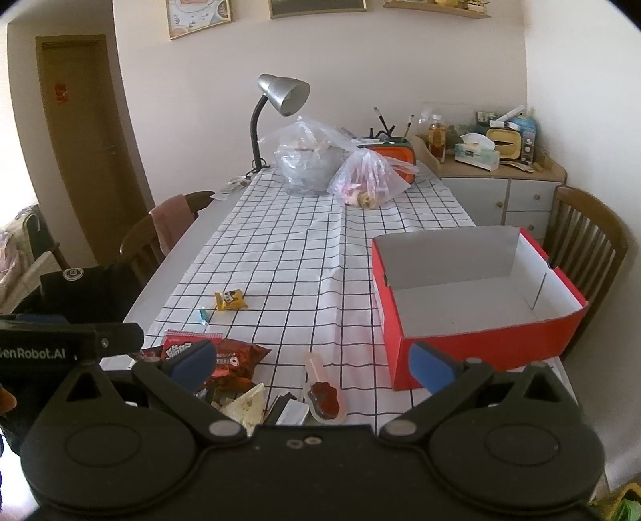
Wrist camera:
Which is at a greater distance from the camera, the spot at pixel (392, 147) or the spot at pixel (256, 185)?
The spot at pixel (256, 185).
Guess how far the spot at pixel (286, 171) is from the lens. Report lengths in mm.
~878 mm.
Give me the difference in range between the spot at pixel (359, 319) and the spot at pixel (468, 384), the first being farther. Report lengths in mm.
~391 mm.
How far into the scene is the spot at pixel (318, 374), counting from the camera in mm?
~376 mm.
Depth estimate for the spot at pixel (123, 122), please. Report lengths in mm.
~2076 mm.
